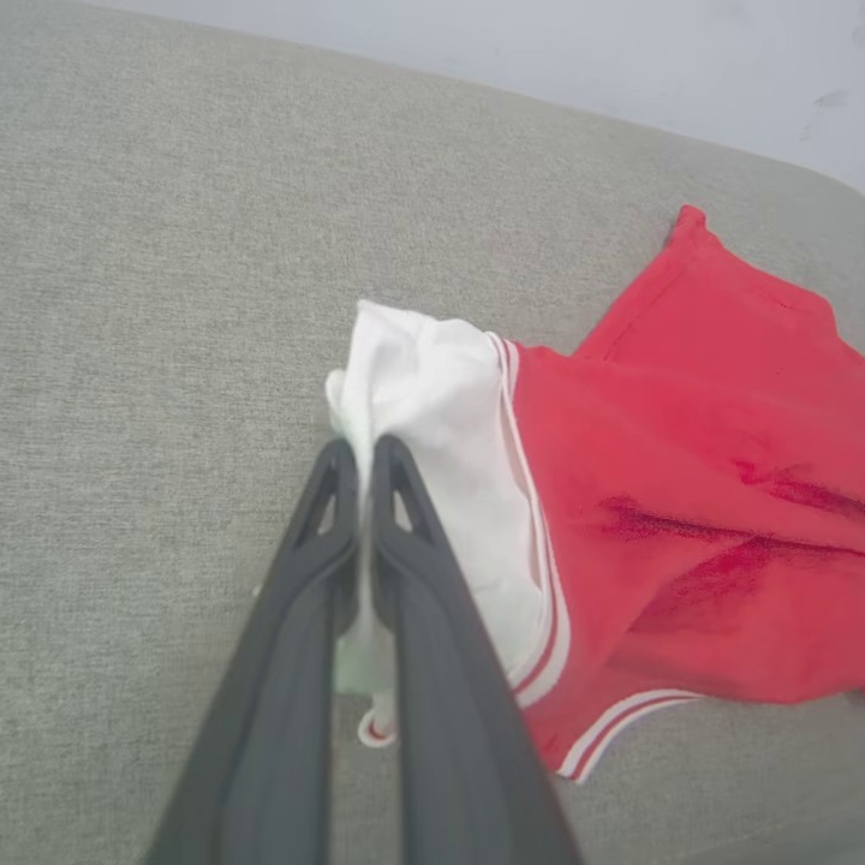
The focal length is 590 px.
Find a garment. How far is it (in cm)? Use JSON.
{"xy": [771, 536], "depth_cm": 25.2}
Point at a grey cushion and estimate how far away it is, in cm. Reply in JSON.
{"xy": [13, 224], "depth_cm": 24.4}
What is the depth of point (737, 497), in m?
0.249
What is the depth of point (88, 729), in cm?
17.3
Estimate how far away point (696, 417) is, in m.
0.268
